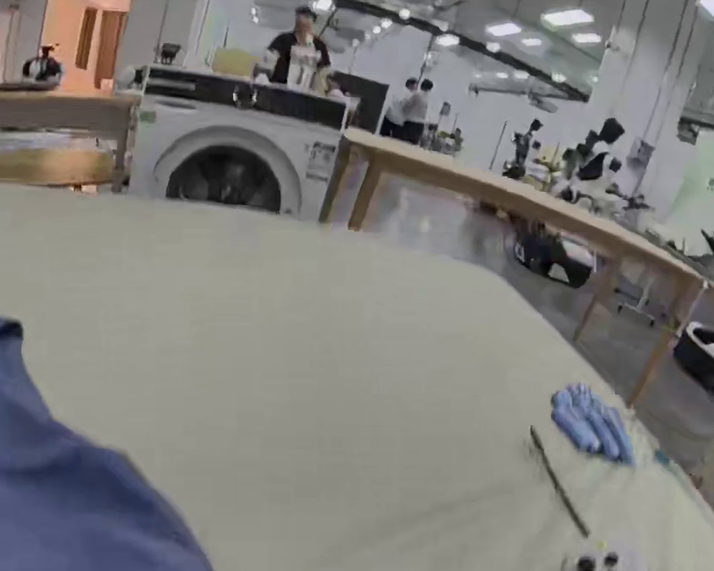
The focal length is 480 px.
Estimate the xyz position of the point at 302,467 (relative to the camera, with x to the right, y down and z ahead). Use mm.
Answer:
(-40, 133, 332)

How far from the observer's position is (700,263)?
3.804 meters

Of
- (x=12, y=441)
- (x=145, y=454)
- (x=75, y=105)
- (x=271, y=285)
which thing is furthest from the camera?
(x=75, y=105)

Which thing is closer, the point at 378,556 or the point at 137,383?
the point at 378,556

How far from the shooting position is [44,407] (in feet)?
0.934

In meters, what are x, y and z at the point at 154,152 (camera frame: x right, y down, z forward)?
(-0.572, -0.409, 1.301)

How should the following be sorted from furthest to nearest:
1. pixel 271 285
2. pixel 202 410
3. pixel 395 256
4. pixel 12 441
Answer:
pixel 395 256 → pixel 271 285 → pixel 202 410 → pixel 12 441

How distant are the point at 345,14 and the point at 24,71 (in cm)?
555.5

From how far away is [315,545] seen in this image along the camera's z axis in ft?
0.878

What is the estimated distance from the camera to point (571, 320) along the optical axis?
321.4cm

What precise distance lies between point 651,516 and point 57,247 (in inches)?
31.87

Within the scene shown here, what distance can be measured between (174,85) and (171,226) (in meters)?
0.684

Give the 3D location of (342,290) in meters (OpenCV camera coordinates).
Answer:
(-0.021, 0.006, 0.698)

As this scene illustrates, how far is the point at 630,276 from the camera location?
16.171 ft

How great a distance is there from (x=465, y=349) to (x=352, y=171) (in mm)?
940

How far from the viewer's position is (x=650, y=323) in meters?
4.078

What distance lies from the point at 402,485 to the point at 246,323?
26.2cm

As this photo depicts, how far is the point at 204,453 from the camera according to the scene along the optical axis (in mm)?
315

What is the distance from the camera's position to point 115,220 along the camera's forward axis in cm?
75.1

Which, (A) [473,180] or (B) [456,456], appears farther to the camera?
(A) [473,180]

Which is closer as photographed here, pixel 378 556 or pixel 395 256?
pixel 378 556

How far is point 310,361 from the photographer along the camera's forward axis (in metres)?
0.483

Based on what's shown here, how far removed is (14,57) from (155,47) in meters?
1.895
